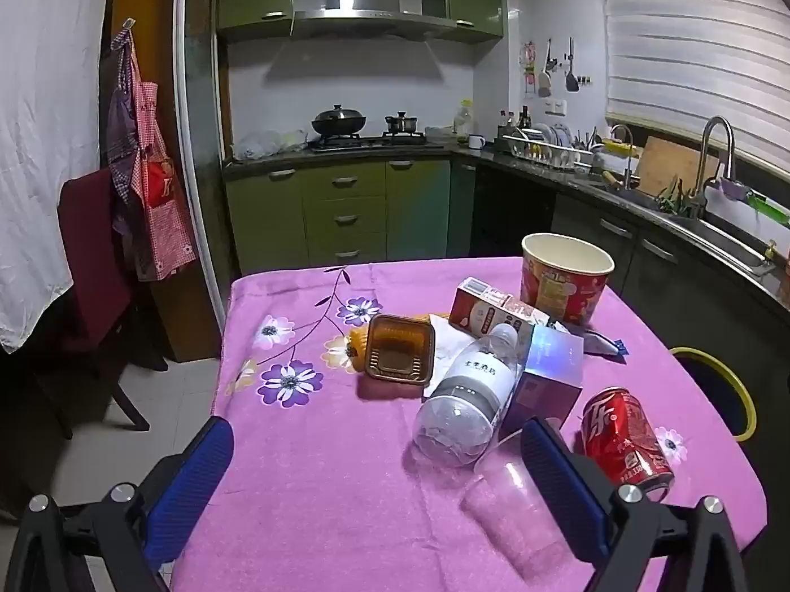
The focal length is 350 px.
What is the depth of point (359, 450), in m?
0.295
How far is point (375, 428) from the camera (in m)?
0.316
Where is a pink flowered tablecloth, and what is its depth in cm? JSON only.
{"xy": [322, 489], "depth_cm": 26.1}
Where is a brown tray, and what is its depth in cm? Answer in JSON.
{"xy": [399, 351], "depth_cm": 37.9}
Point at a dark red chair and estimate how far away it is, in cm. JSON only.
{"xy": [92, 268], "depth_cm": 86.5}
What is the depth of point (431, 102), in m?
2.103
